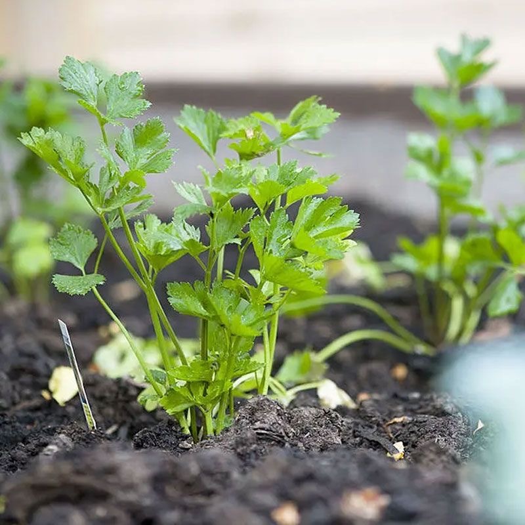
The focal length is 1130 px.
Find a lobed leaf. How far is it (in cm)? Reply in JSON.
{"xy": [77, 283], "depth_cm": 61.2}
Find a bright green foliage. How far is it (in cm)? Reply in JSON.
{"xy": [225, 228], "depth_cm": 60.7}
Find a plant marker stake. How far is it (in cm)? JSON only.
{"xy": [77, 377], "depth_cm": 65.9}
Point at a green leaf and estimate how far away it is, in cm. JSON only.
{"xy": [218, 307], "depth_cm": 59.6}
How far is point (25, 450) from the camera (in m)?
0.63
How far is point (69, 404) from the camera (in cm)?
74.5
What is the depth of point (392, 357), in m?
0.90
